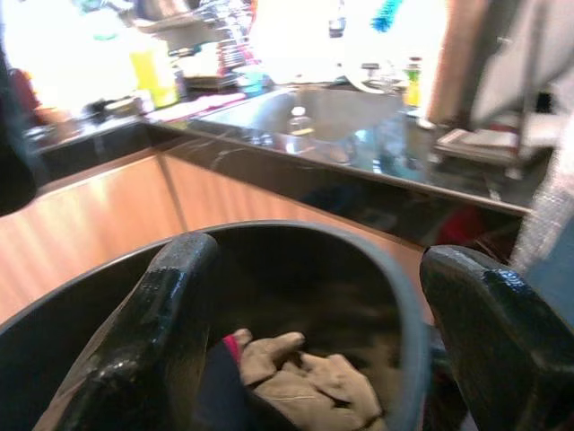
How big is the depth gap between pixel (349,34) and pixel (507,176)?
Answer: The gap is 64.6 cm.
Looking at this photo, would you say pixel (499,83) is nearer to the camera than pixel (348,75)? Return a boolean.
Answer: true
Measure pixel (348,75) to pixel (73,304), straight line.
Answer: Close to 97.2 cm.
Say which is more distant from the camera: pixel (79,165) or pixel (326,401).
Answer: My answer is pixel (79,165).
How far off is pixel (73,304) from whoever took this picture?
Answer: Close to 31.4 cm.
